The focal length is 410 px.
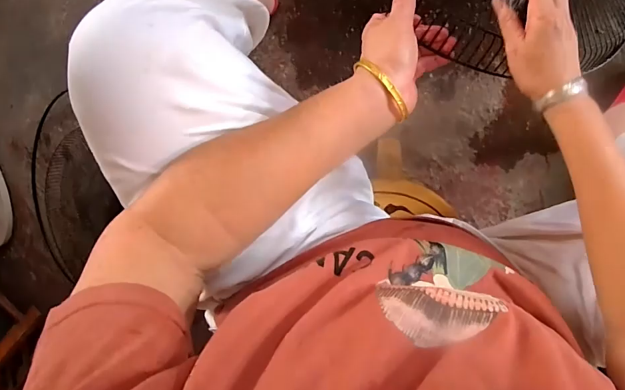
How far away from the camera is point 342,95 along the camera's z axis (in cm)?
30.7

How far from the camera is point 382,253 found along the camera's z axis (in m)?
0.31

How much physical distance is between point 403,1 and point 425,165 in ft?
1.50

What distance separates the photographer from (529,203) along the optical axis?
2.394 ft

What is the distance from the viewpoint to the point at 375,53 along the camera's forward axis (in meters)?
0.32

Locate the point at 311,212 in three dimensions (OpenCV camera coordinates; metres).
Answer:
(-0.001, 0.017, 0.396)

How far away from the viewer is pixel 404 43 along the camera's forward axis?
1.044ft

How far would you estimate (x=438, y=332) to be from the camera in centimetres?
23.7

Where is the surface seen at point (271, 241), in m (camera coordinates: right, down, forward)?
(-0.038, 0.042, 0.367)

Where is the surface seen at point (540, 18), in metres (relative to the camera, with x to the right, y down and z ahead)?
(0.189, -0.154, 0.287)

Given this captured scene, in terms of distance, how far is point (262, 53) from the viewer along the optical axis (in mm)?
722

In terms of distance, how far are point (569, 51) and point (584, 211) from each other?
5.70 inches

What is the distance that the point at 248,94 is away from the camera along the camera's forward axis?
0.35 m

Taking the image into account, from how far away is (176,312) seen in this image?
0.25 m
